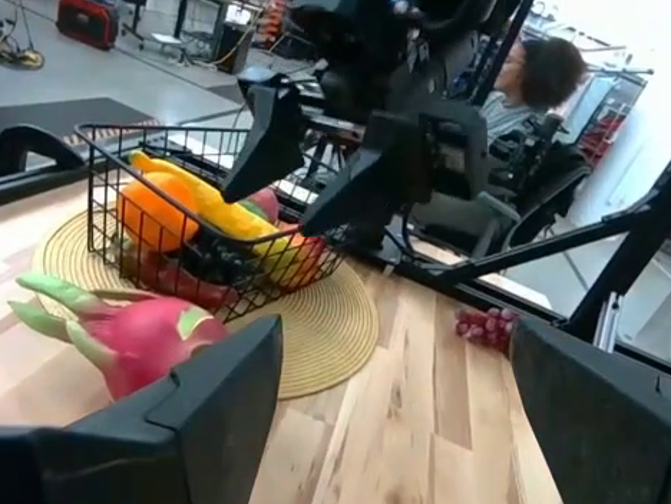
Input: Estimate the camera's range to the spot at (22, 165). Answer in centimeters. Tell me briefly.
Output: In this image, the depth of the spot at (22, 165) is roughly 59.1 cm.
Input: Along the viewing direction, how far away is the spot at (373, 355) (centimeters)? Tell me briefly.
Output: The spot at (373, 355) is at a depth of 50.7 cm.
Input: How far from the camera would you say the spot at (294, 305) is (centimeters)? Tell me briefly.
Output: The z-distance from the camera to the spot at (294, 305) is 53.5 cm.
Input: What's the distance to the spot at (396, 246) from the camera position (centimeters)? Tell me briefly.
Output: In this image, the depth of the spot at (396, 246) is roughly 71.5 cm.
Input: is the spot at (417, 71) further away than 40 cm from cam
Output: Nope
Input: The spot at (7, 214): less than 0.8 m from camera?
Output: Yep
